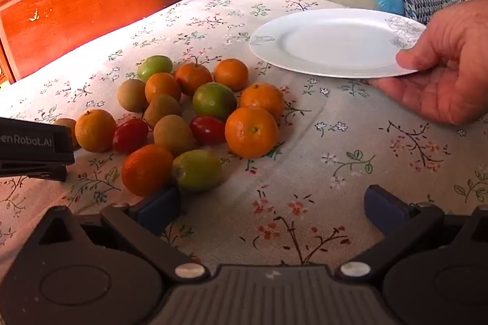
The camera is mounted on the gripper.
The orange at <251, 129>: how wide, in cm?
Roughly 3.2 cm.
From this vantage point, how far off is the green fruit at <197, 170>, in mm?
It's roughly 143 mm from the lens.
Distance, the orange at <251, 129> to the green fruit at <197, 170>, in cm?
Estimated: 4.1 cm.
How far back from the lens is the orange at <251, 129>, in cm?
I'd estimate 16.5 cm.
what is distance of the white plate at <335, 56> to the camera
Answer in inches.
Approximately 9.7 in.
